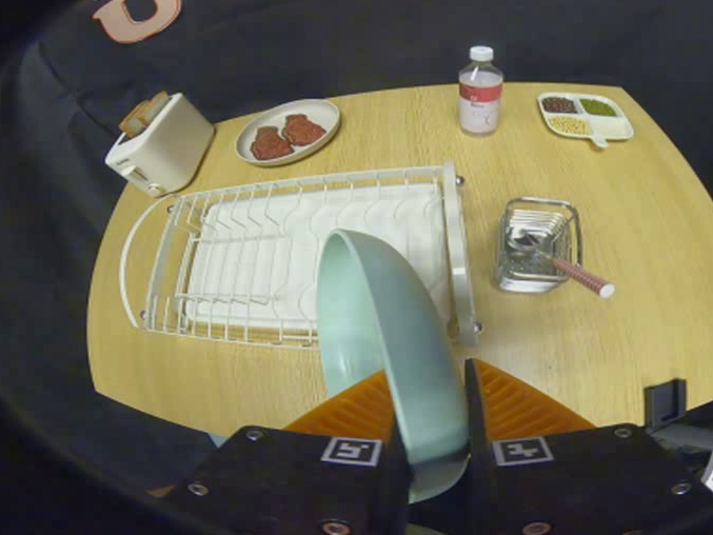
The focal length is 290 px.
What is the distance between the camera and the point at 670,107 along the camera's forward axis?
0.341m

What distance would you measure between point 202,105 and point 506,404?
792 mm

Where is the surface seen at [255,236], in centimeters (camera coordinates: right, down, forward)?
(-16.0, -4.4, 43.6)

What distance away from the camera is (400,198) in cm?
39.2

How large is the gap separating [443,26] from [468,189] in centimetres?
32.4

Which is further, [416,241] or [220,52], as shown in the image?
[220,52]

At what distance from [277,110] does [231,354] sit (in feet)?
1.482

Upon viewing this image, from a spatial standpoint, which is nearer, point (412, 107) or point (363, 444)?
point (363, 444)

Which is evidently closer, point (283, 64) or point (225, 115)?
point (283, 64)

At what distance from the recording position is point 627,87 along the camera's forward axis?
0.359 metres

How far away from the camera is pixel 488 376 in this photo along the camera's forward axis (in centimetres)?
11.3

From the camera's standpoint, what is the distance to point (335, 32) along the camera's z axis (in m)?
0.413

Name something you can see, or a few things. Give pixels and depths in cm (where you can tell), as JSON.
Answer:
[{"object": "dish rack", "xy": [296, 259], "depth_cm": 40.2}, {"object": "small clear basket", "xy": [537, 243]}]

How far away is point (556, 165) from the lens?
0.350 m

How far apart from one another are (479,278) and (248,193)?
0.400 metres

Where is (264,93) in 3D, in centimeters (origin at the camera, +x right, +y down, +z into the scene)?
(-22.8, -37.3, 55.1)

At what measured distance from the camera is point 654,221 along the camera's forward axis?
0.262m

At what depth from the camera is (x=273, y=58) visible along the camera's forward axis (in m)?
0.470
